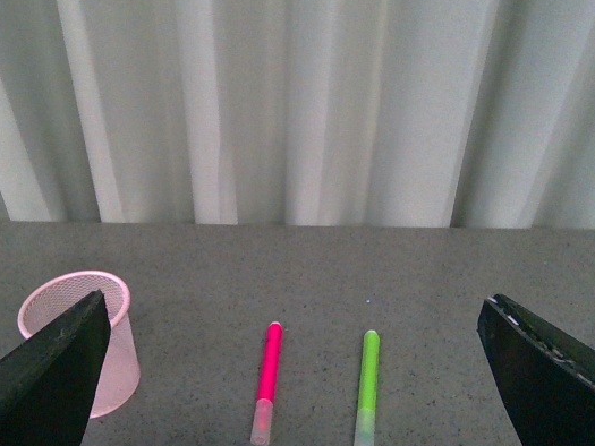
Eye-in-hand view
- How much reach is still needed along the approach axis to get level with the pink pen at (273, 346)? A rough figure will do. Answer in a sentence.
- Depth-wise, along the approach, the pink pen at (273, 346) lies in front of the fingers by 23 centimeters.
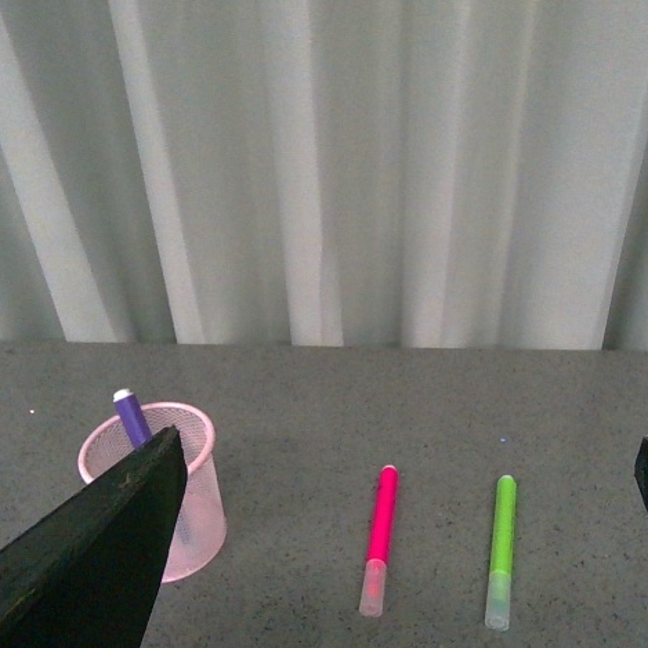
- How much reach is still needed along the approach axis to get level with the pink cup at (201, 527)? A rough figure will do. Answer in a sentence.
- Depth-wise, along the approach, the pink cup at (201, 527) lies in front of the fingers by 18 centimeters.
